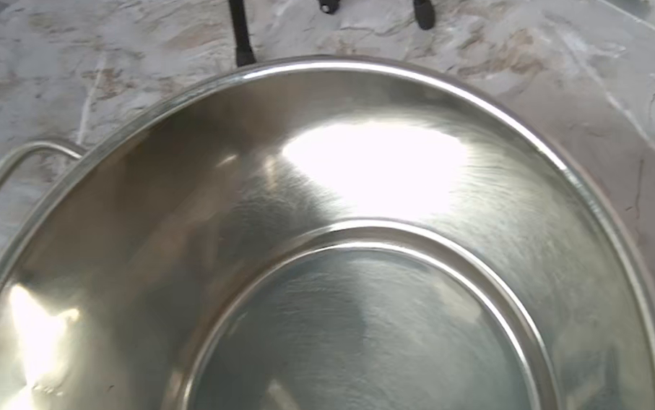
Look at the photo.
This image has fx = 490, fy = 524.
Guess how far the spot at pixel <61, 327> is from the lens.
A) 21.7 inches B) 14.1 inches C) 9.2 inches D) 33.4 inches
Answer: C
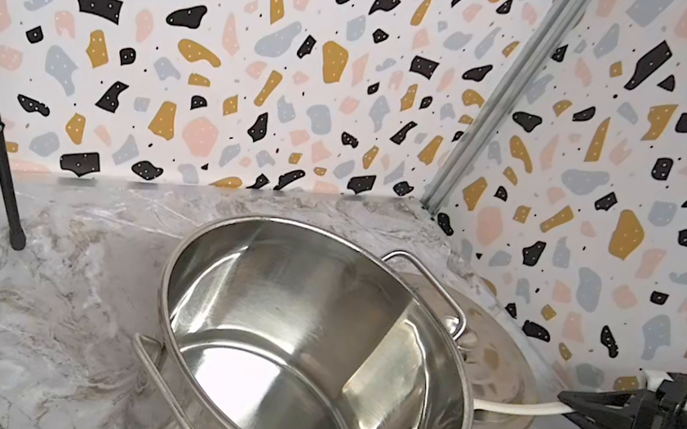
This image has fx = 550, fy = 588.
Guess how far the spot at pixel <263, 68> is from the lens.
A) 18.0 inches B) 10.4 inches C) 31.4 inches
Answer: C
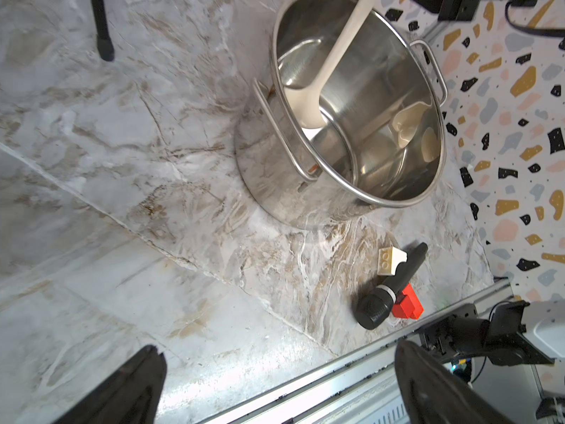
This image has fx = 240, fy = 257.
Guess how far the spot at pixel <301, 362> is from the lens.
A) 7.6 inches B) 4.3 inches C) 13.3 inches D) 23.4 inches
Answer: C
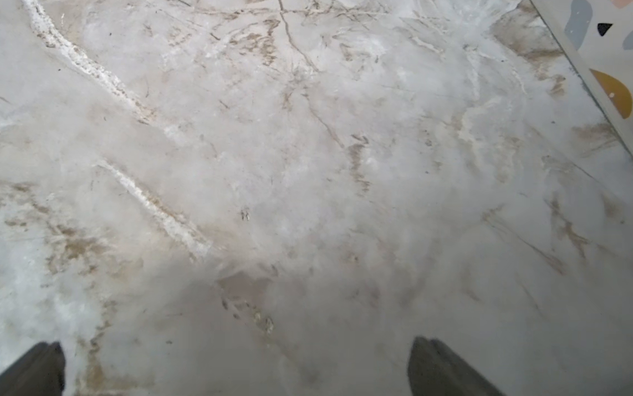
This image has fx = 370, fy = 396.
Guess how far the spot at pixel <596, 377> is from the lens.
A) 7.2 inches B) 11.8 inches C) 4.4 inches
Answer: A
